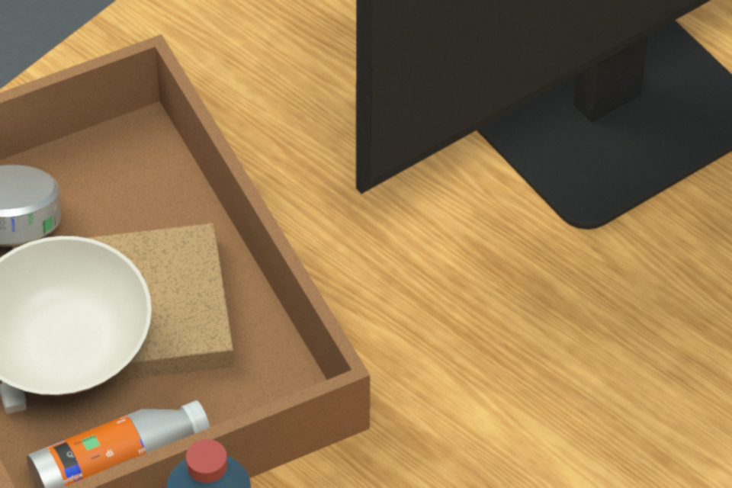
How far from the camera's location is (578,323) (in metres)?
2.361

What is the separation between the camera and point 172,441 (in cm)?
224.0

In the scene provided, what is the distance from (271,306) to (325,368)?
0.285 ft

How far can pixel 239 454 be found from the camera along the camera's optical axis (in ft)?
7.325

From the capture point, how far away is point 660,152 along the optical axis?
246.0 centimetres

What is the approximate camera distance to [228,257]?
239.7 centimetres

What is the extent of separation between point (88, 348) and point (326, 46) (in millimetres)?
405

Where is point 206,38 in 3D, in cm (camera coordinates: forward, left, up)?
(255.2, 14.3, 18.4)

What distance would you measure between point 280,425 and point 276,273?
0.166 metres

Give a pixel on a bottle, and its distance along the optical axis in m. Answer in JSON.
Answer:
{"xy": [113, 444], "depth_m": 2.223}

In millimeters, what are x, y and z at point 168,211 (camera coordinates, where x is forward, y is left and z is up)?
(2427, 168, 28)

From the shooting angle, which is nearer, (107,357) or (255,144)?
(107,357)

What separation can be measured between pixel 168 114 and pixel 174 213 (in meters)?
0.109

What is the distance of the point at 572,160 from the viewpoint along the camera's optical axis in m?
2.455

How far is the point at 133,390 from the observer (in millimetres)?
2314

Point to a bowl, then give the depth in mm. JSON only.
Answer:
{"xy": [69, 315], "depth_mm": 2318}

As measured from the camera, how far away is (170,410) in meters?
2.255
